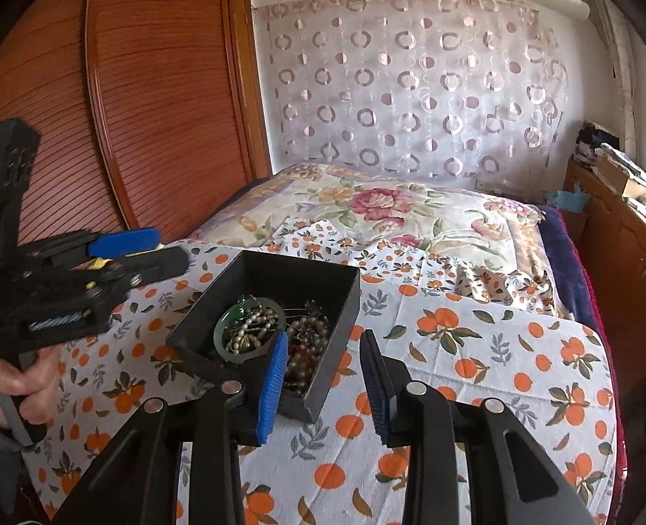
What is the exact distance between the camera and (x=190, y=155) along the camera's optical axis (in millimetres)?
929

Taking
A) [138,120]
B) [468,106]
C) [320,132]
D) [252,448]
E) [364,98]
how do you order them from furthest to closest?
[320,132] → [364,98] → [468,106] → [138,120] → [252,448]

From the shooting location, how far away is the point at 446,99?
142.4 cm

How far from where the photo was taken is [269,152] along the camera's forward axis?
7.325 feet

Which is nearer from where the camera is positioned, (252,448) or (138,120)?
(252,448)

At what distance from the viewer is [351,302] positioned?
21.2cm

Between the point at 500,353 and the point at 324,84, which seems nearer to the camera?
the point at 500,353

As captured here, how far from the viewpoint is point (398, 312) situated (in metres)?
0.26

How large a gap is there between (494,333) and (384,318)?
0.12 metres

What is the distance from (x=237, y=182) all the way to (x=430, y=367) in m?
1.27

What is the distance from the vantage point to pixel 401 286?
0.28 metres

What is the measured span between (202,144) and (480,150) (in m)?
1.76

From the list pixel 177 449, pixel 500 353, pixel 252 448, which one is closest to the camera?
pixel 177 449

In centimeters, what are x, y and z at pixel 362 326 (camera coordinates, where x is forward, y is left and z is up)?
(24.7, -3.8, -6.1)

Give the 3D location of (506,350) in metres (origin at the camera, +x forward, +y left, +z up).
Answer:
(0.198, -0.177, -0.082)

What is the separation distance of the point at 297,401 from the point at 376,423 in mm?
82

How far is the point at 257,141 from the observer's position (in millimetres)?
1983

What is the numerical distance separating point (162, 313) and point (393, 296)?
278mm

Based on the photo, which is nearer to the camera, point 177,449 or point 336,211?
point 177,449

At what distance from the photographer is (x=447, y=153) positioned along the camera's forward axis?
165.9cm

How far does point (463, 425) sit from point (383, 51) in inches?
80.98

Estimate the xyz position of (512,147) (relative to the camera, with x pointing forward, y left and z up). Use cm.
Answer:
(137.3, -132.7, 82.9)

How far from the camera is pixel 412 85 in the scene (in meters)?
1.46
